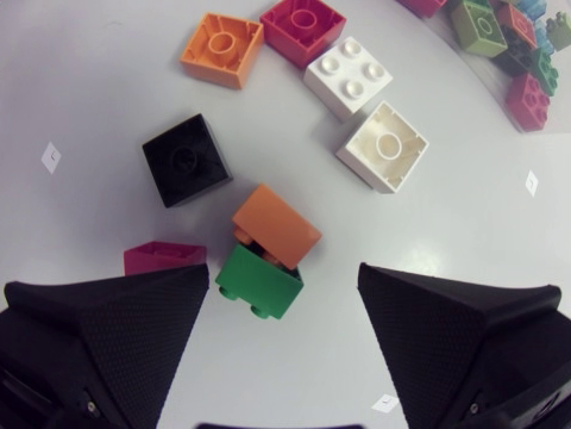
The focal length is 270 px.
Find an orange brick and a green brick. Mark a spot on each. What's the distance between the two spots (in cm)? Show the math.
Orange brick: pixel (277, 227), depth ≈ 10.6 cm
Green brick: pixel (259, 283), depth ≈ 10.3 cm
Offset across the image ≈ 2.3 cm
Depth offset = 10.6 - 10.3 = 0.3 cm
Total distance = √(offset across the image² + depth offset²) = √(2.3² + 0.3²) = 2.3 cm
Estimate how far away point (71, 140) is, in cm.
12.9
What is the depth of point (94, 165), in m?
0.130
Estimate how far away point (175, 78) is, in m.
0.132
